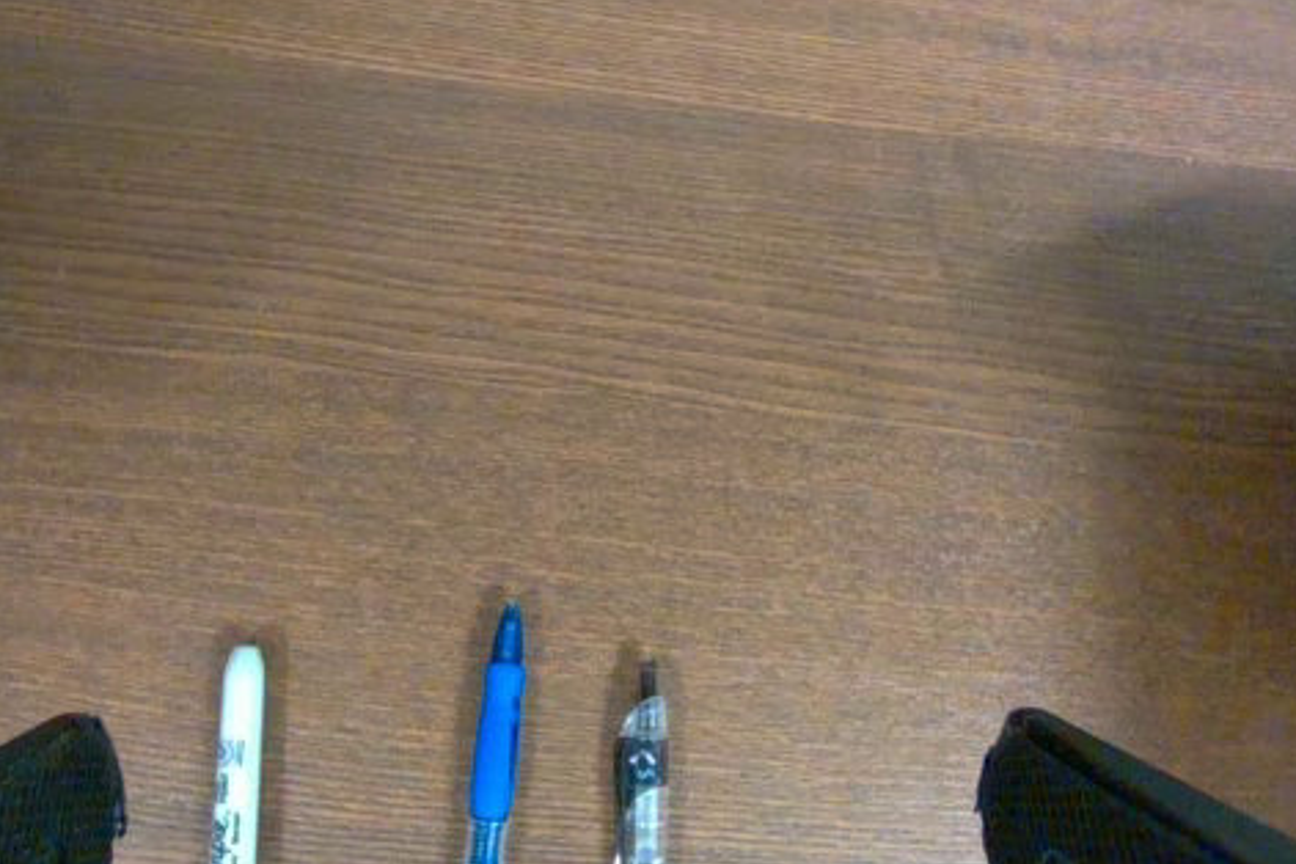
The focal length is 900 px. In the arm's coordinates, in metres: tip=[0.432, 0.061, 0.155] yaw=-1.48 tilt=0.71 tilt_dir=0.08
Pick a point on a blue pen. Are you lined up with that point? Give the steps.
Blue pen: at (504, 675)
Spot straight below the gripper: (551, 707)
Gap right in the image ≈ -0.013 m
Gap up in the image ≈ 0.009 m
Image right, in the arm's axes = (cos(yaw), sin(yaw)) = (cos(-1.48), sin(-1.48)) = (0.091, -0.996)
Image up, in the arm's axes = (-sin(yaw), cos(yaw)) = (0.996, 0.091)
Move = gap right · image right + gap up · image up = -0.013 · (0.091, -0.996) + 0.009 · (0.996, 0.091) = (0.008, 0.014) m
New position = tip + move = (0.432, 0.061) + (0.008, 0.014) = (0.440, 0.075) m
Distance to move = √(0.008² + 0.014²) = 0.016 m
Lined up (within 0.02 m)? 0.016 < 0.02, so yes
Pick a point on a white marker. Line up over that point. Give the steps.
White marker: at (243, 681)
Spot straight below the gripper: (551, 707)
Gap right in the image ≈ -0.085 m
Gap up in the image ≈ 0.007 m
Image right, in the arm's axes = (cos(yaw), sin(yaw)) = (cos(-1.48), sin(-1.48)) = (0.091, -0.996)
Image up, in the arm's axes = (-sin(yaw), cos(yaw)) = (0.996, 0.091)
Move = gap right · image right + gap up · image up = -0.085 · (0.091, -0.996) + 0.007 · (0.996, 0.091) = (-0.001, 0.085) m
New position = tip + move = (0.432, 0.061) + (-0.001, 0.085) = (0.431, 0.146) m
Distance to move = √((-0.001)² + 0.085²) = 0.085 m
Lined up to begin with (within 0.02 m)? 0.085 ≥ 0.02, so no
